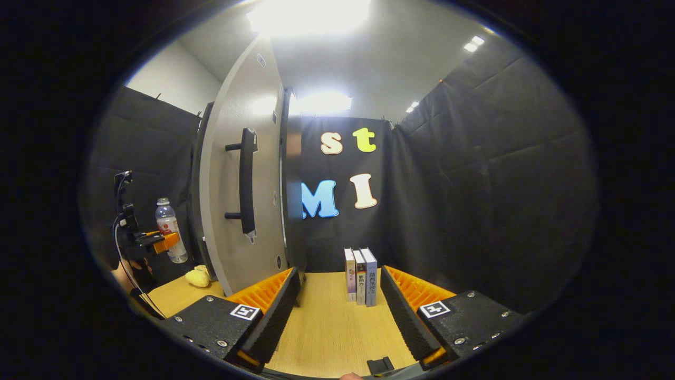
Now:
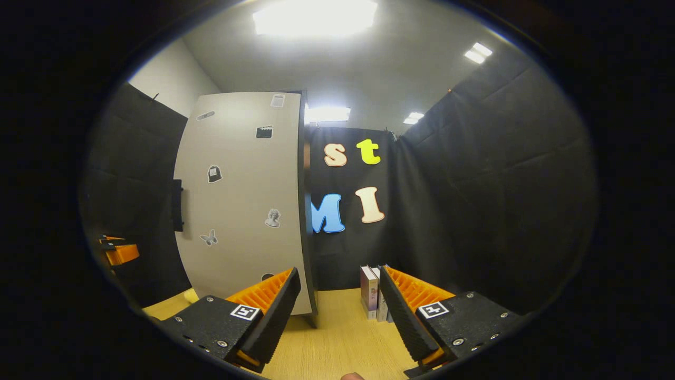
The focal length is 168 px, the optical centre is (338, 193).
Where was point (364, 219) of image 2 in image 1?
[357, 205]
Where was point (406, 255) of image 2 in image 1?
[397, 241]
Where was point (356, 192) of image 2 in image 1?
[351, 178]
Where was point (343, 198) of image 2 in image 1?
[338, 184]
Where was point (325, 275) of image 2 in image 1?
[316, 258]
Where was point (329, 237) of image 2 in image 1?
[323, 221]
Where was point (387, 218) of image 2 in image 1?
[379, 204]
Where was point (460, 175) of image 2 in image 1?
[450, 163]
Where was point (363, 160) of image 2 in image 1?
[359, 148]
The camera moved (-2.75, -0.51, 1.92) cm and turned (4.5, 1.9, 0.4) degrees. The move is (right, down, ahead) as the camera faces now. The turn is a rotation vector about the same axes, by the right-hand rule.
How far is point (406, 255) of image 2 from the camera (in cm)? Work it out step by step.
In image 1: (397, 241)
Lens distortion: too large to triangulate
Depth: about 34.3 cm
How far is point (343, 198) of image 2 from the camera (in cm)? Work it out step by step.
In image 1: (338, 184)
Lens distortion: small
With the camera's turn undone = (338, 184) rotated by (-4.5, -1.9, -0.4) degrees = (332, 197)
Shift in x = 332 - 343 = -11 px
Pixels from centre = 332 - 338 = -6 px
Depth = (focal length * move right - pixels from centre * move ahead) / shift = (168 * (-2.75) - (-6) * 1.92) / (-11) = (-462 - (-11.52)) / (-11) = -450.48 / (-11) = 41.0 cm
